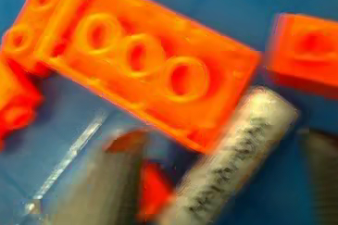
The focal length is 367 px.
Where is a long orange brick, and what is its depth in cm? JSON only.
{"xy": [143, 68], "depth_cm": 11.3}
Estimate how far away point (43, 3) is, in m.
0.13
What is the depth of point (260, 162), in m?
0.11
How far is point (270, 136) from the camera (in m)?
0.10
